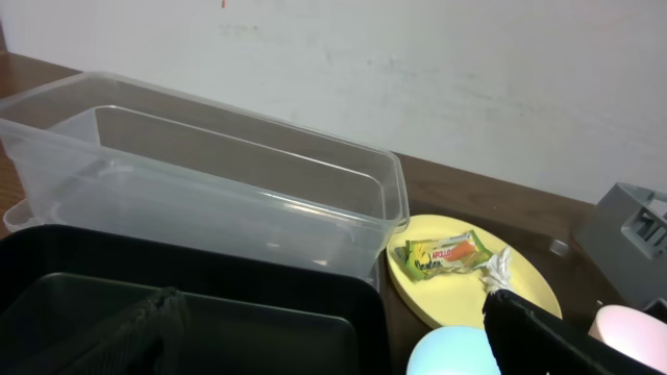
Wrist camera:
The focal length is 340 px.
Please compare point (527,122) and point (238,196) and say which is nearer to the camera.
point (238,196)
Camera distance of point (283,202)? (Unit: cm) Number only.
24.2
What is the direct line distance between point (132,209) and point (401,350)? (Unit: cm) Number only.
24.3
How far back from the lens is point (132,209)? (Unit: cm) Number only.
26.5
